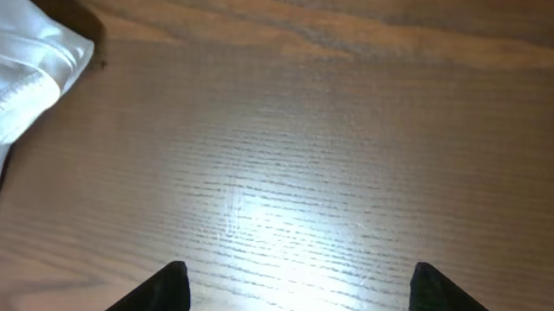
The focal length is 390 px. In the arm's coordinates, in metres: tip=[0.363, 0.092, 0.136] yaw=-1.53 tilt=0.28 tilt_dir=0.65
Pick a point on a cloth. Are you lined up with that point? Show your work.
Cloth: pixel (6, 59)
Spot straight below the gripper: (340, 162)
Gap right in the picture ≈ -0.210 m
Gap up in the picture ≈ 0.061 m
Picture right, in the arm's axes = (cos(yaw), sin(yaw)) = (cos(-1.53), sin(-1.53)) = (0.041, -0.999)
Picture up, in the arm's axes = (-sin(yaw), cos(yaw)) = (0.999, 0.041)
Move = gap right × picture right + gap up × picture up = -0.210 × (0.041, -0.999) + 0.061 × (0.999, 0.041) = (0.052, 0.212) m
Target = tip + move = (0.363, 0.092) + (0.052, 0.212) = (0.415, 0.304) m
Distance to move = √(0.052² + 0.212²) = 0.218 m
Lined up (within 0.02 m)? 0.218 ≥ 0.02, so no
